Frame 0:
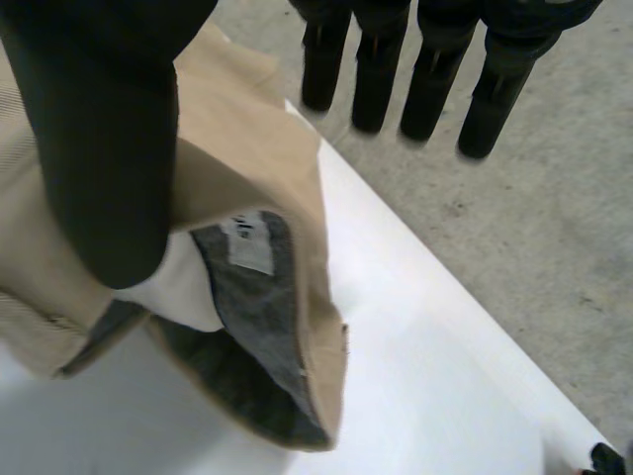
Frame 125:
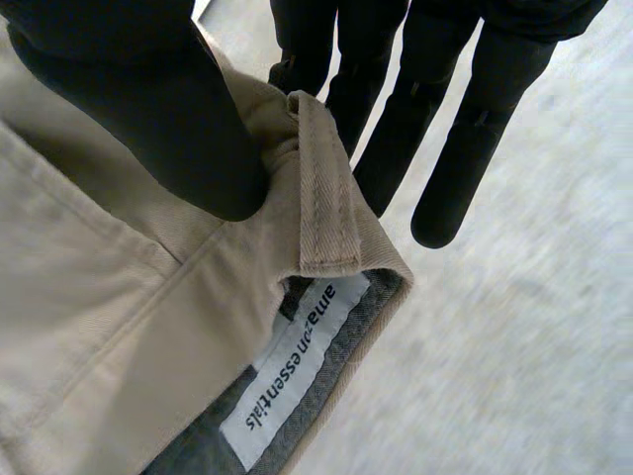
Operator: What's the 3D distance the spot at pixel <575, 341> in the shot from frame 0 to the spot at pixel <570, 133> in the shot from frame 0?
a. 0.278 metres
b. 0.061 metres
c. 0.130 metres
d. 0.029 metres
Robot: a.
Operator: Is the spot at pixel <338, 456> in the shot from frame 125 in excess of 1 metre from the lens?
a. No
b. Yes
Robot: a.
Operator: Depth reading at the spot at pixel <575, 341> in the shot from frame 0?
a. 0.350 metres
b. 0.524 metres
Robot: b.
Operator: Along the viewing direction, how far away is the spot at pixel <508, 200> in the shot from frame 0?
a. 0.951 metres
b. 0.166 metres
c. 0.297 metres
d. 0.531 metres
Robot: d.
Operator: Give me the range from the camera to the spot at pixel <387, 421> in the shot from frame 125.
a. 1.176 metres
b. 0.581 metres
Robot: b.
